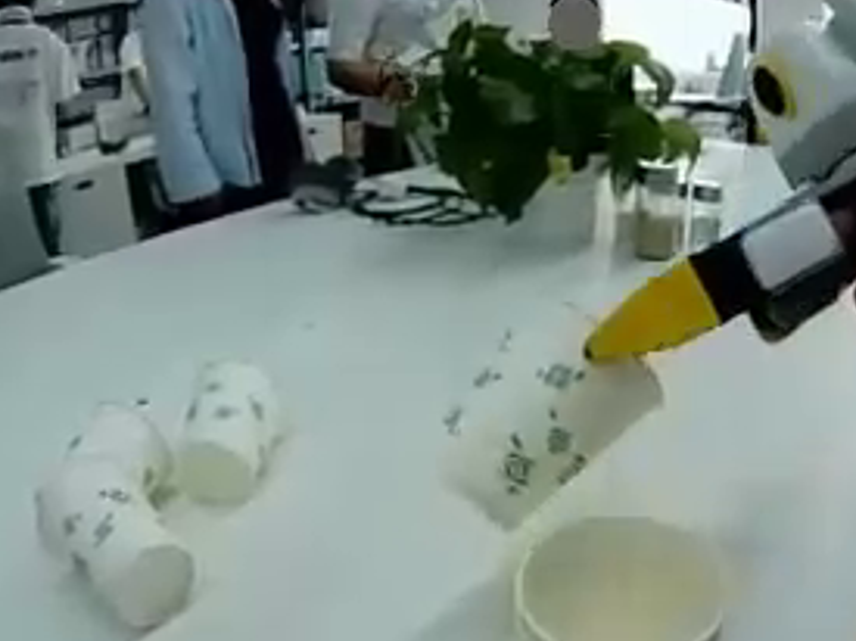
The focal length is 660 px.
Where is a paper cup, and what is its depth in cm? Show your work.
Location: (543, 412)
Edge pixels: (449, 484), (589, 365)
Apparent size = √((589 - 449)² + (484 - 365)²) = 184 px
True size ≈ 7.2 cm
Distance from the camera = focal length × true size / apparent size = 660 × 7.2 / 184 = 25.8 cm
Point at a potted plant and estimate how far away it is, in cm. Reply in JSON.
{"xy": [515, 116], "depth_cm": 73.3}
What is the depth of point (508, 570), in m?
0.350
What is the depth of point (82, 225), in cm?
230.4
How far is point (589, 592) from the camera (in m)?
0.223
